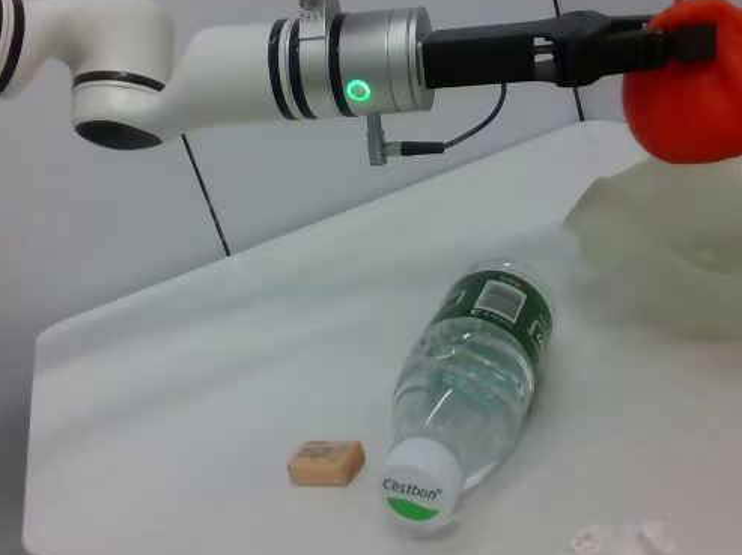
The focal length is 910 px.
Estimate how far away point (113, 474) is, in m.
0.523
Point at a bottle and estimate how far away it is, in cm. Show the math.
Position in the image: (470, 375)
Opposite edges: (402, 370), (524, 416)
Apparent size = sqrt((524 - 402)**2 + (416 - 370)**2) = 130 px
Actual size ~ 5.9 cm
Depth = focal length * actual size / apparent size = 910 * 5.9 / 130 = 41.3 cm
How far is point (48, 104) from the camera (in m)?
0.827
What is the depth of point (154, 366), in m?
0.669
